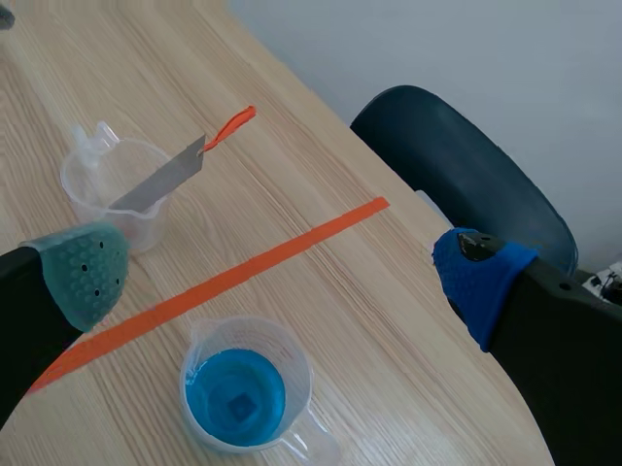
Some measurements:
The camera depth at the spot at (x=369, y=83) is 125 centimetres.
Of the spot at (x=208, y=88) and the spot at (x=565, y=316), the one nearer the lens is the spot at (x=565, y=316).
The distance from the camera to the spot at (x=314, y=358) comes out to 38 centimetres.
